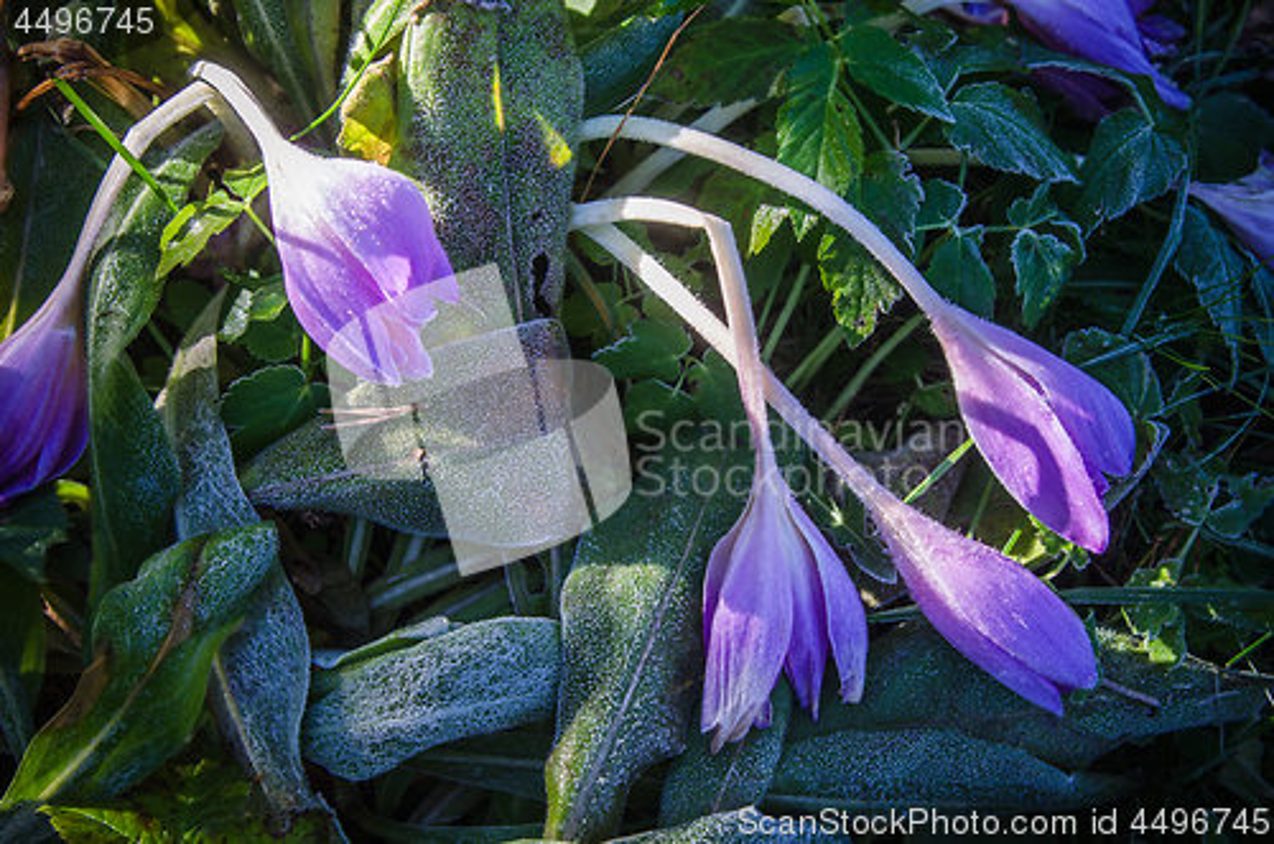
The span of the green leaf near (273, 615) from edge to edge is 2 cm.
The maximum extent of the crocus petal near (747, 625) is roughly 5 cm.
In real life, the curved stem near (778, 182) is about 8 cm long.
